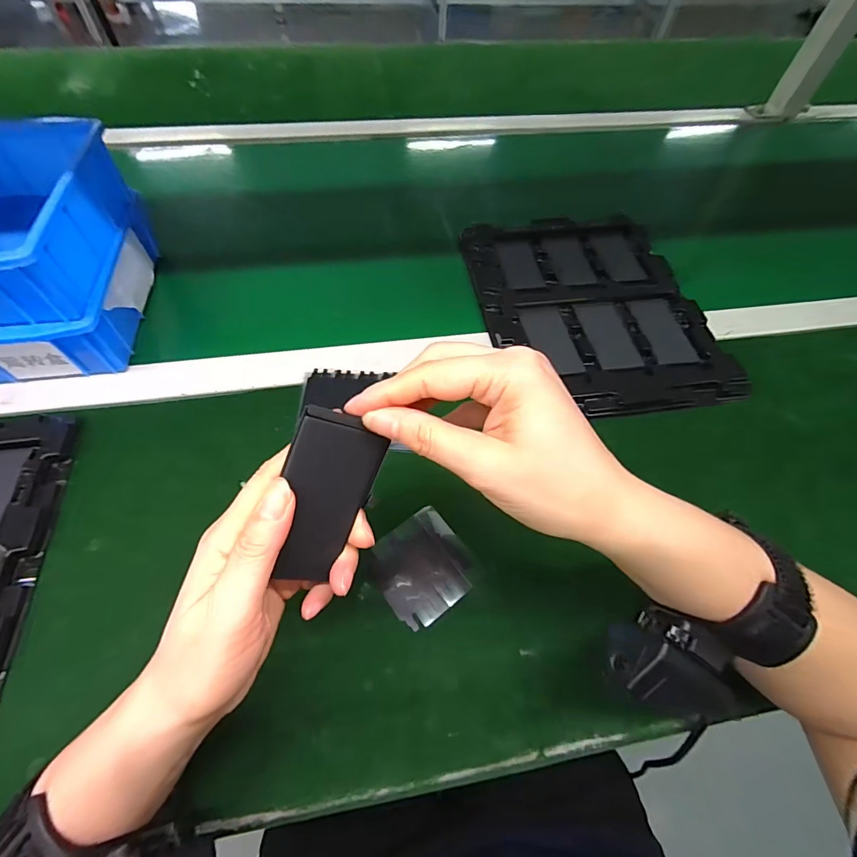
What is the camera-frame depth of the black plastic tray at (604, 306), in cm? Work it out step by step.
Edge pixels: (461, 235), (748, 393)
Actual span parallel to the image plane ~ 35.4 cm
Apparent span = sqrt((748 - 461)**2 + (393 - 235)**2) = 328 px
Focal length ~ 420 px
Distance = focal length * actual span / apparent span = 420 * 35.4 / 328 = 45.3 cm
